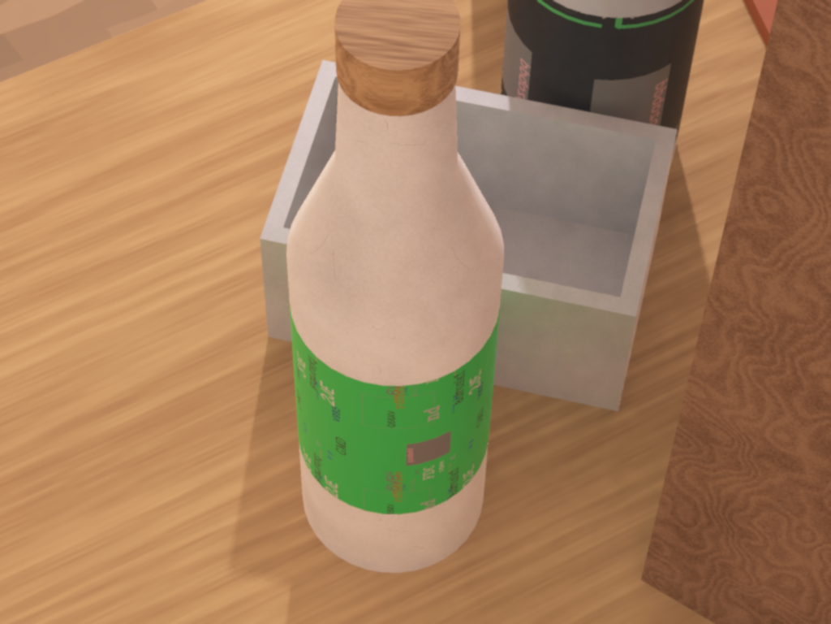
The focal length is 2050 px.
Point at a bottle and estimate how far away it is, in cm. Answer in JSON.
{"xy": [394, 301], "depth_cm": 54.0}
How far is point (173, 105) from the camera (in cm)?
76.9
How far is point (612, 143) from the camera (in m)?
0.70
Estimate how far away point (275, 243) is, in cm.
66.4
